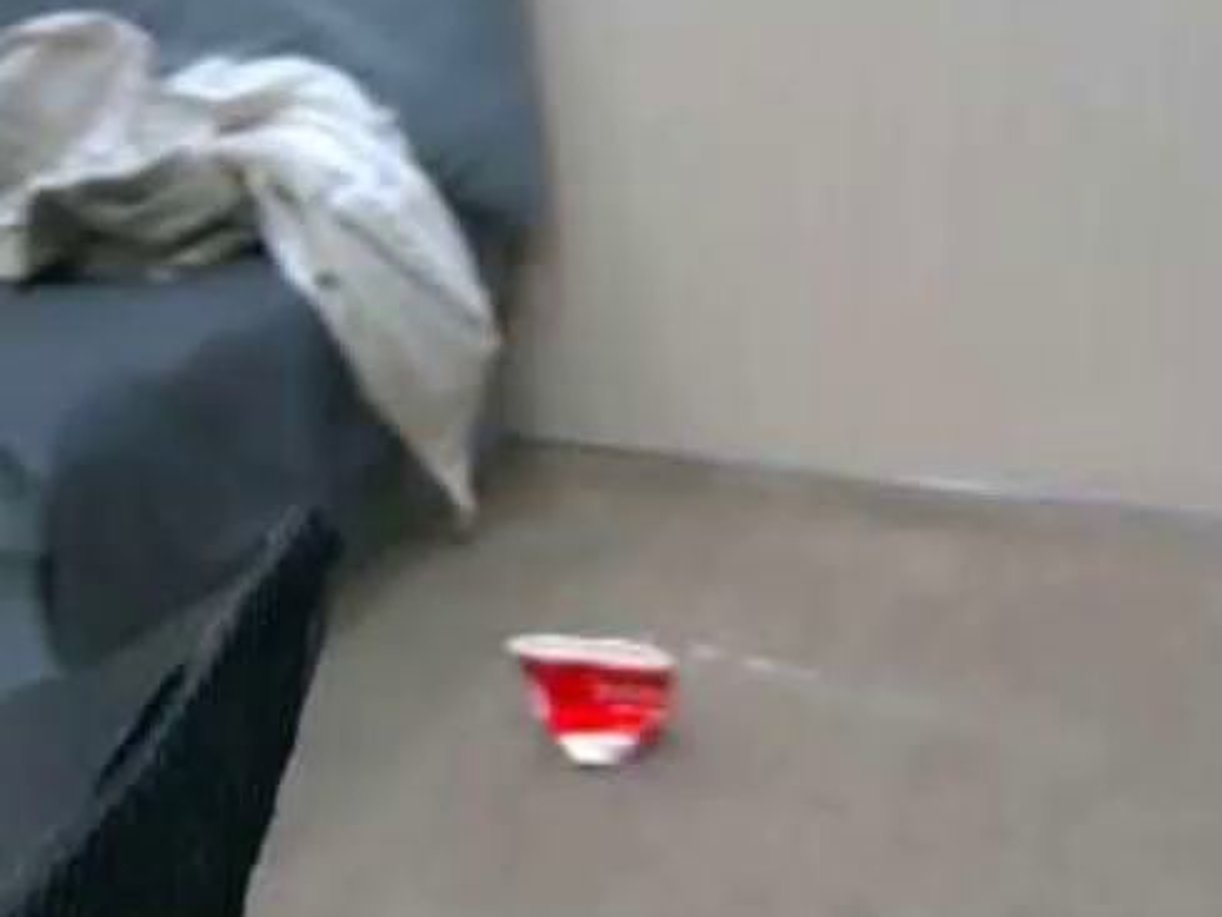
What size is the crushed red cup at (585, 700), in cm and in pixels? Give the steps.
Real span: about 13.1 cm
Opposite edges: (532, 697), (672, 707)
Apparent span = sqrt((672 - 532)^2 + (707 - 697)^2) = 140 px
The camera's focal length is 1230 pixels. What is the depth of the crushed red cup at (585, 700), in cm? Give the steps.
Distance from the camera = focal length * real span / apparent span = 1230 * 13.1 / 140 = 115.1 cm
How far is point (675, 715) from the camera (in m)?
1.179
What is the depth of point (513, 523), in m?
1.530
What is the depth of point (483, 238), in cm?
158.8
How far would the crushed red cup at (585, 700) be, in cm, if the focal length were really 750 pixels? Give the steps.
Distance from the camera = focal length * real span / apparent span = 750 * 13.1 / 140 = 70.2 cm
